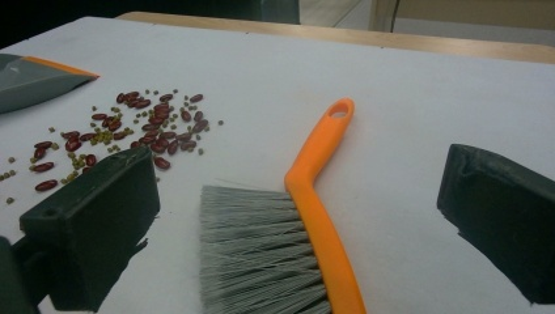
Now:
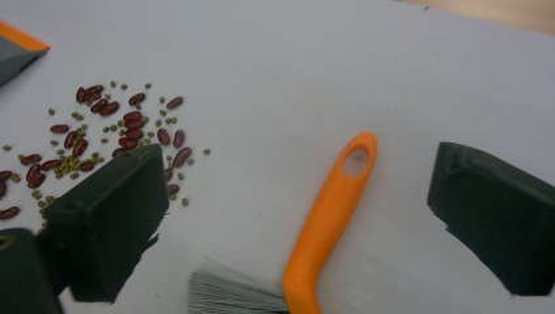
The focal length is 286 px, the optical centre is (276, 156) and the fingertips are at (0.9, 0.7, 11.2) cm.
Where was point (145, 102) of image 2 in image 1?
[173, 100]
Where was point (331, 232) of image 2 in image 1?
[324, 150]
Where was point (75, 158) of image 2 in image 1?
[109, 132]
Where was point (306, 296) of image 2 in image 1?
[307, 185]
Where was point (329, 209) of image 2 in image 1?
[320, 136]
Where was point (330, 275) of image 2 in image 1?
[325, 185]
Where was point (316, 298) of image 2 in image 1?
[316, 191]
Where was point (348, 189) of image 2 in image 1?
[335, 123]
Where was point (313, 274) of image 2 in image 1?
[312, 177]
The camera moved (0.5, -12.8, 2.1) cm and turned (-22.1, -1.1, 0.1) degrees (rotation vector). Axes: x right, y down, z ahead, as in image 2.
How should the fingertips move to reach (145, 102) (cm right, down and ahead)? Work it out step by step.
Match in image 1: (173, 100)
Lens distortion: small
Without the rotation = (173, 100) rotated by (22.1, 1.1, -0.1) degrees = (162, -30)
Disparity in y = -30 - 102 = -132 px
Pixels from centre = -30 - 156 = -186 px
Depth = (focal length * move down - pixels from centre * move ahead) / disparity = (286 * (-12.8) - (-186) * 2.1) / (-132) = (-3660.8 - (-390.6)) / (-132) = -3270.2 / (-132) = 24.8 cm
Right of the camera = (x - centre x) * depth / focal length = (145 - 276) * 24.8 / 286 = -11.4 cm
Down from the camera = (y - centre y) * depth / focal length = (102 - 156) * 24.8 / 286 = -4.7 cm
From the fingertips = (right, down, depth) - fingertips = (-11.4, -4.7, 24.8) - (0.9, 0.7, 11.2) = (-12.3, -5.4, 13.6) cm
If I closed now, would that point be between the fingertips? no
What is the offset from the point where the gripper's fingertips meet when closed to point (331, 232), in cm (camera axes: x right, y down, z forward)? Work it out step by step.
Match in image 1: (324, 150)
Lens distortion: small
Without the rotation = (324, 150) rotated by (22.1, 1.1, -0.1) degrees = (334, 32)
Disparity in y = 32 - 232 = -200 px
Pixels from centre = 32 - 156 = -124 px
Depth = (focal length * move down - pixels from centre * move ahead) / disparity = (286 * (-12.8) - (-124) * 2.1) / (-200) = (-3660.8 - (-260.4)) / (-200) = -3400.4 / (-200) = 17.0 cm
Right of the camera = (x - centre x) * depth / focal length = (331 - 276) * 17.0 / 286 = 3.3 cm
Down from the camera = (y - centre y) * depth / focal length = (232 - 156) * 17.0 / 286 = 4.5 cm
From the fingertips = (right, down, depth) - fingertips = (3.3, 4.5, 17.0) - (0.9, 0.7, 11.2) = (2.4, 3.8, 5.8) cm
If I closed now, would that point be between the fingertips? no
